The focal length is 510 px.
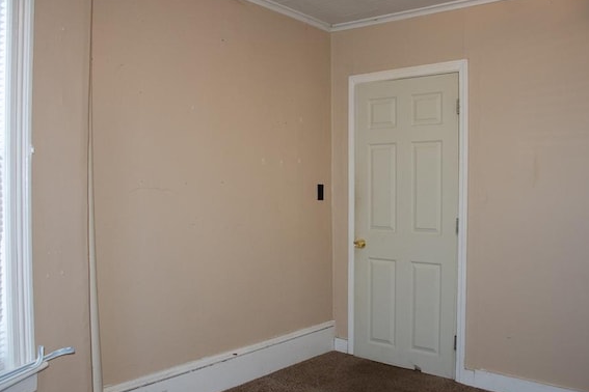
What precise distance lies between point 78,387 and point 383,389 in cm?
195

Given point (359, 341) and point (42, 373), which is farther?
point (359, 341)

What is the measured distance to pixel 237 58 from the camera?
10.5 ft

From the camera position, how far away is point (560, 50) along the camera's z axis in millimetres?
2958

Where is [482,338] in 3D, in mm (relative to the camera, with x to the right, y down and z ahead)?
(1200, 912, 3227)

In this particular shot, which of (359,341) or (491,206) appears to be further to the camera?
(359,341)

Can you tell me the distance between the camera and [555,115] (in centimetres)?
297

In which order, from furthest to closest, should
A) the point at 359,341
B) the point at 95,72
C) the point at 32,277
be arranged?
the point at 359,341, the point at 95,72, the point at 32,277

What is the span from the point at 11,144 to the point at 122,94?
3.54ft

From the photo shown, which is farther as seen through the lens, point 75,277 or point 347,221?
point 347,221

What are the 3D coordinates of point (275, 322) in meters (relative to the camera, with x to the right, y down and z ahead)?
(-0.13, 0.87, 3.51)

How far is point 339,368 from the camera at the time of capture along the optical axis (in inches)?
140

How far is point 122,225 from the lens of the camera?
8.65 ft

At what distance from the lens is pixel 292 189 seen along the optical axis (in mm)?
3630

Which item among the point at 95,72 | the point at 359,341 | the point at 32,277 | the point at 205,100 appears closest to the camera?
the point at 32,277

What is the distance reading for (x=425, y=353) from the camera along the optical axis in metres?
3.49

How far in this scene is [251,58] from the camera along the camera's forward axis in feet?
10.8

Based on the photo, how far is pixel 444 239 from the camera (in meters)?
3.40

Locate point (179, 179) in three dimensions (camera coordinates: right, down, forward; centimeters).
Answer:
(-65, -9, 289)

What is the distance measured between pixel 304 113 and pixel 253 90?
54 cm

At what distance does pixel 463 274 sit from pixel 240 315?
147 cm

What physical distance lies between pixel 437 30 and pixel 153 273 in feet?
7.82

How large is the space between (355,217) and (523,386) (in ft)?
5.13
